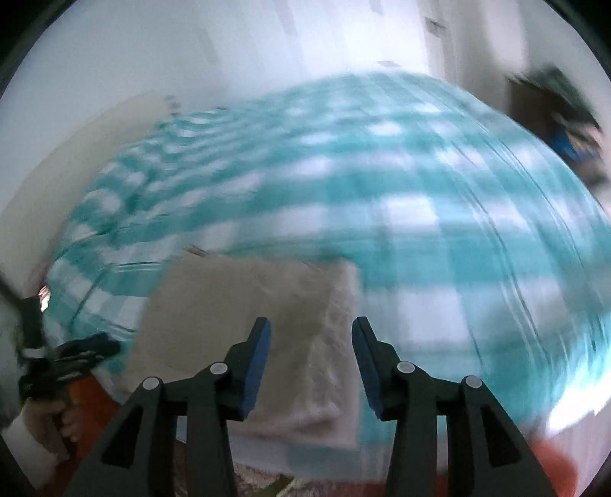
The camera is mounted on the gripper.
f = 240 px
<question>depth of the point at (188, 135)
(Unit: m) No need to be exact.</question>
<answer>0.97 m, roughly.</answer>
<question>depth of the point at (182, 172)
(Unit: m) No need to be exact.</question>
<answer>0.73 m, roughly.</answer>
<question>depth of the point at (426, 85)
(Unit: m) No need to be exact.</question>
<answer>0.78 m, roughly.</answer>
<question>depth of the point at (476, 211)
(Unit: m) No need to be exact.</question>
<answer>0.31 m, roughly.</answer>
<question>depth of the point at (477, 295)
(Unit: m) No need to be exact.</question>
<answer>0.23 m, roughly.</answer>
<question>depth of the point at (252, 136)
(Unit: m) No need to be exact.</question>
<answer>0.74 m, roughly.</answer>
